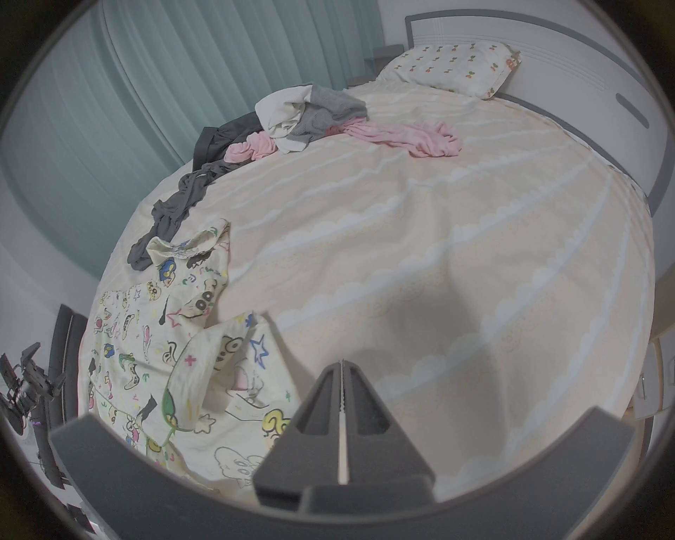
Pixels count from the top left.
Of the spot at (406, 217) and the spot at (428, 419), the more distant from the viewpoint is the spot at (406, 217).
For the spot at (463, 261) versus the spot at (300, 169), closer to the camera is the spot at (463, 261).
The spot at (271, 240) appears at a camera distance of 0.193 metres.
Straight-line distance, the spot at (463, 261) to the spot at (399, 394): 0.115 metres.
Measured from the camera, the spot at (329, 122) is 0.307 metres away.
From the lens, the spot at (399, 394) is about 0.099 metres away.
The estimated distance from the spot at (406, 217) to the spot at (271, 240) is 0.144 metres.
